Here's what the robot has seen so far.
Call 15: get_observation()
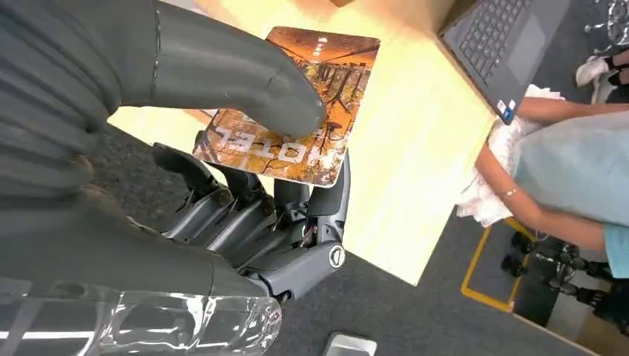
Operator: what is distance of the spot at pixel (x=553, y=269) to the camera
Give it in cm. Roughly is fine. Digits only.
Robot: 213
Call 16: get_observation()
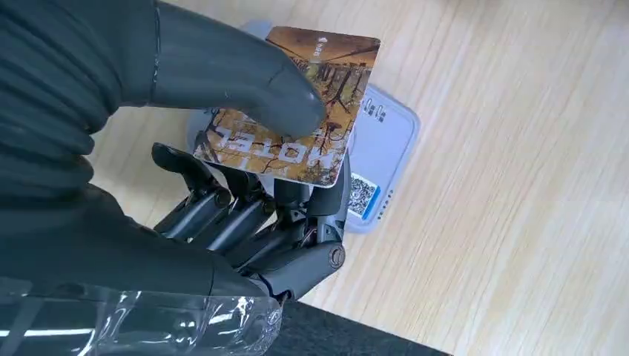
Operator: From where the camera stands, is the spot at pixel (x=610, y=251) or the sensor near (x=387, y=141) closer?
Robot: sensor near (x=387, y=141)
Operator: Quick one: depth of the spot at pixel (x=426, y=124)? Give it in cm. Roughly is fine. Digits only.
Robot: 24
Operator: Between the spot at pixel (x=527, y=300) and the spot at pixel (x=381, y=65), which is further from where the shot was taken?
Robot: spot at pixel (x=527, y=300)
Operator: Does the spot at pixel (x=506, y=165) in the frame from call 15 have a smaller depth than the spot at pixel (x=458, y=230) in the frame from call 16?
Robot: nope
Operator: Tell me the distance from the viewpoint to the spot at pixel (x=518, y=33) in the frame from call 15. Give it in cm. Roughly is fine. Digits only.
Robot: 58
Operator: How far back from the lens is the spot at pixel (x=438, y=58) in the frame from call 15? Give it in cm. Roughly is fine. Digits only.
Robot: 52
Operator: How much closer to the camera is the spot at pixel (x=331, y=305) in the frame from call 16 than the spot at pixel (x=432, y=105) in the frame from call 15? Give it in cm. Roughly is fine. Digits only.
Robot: 30
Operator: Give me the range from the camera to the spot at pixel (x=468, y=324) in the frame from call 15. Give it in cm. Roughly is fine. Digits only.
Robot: 195
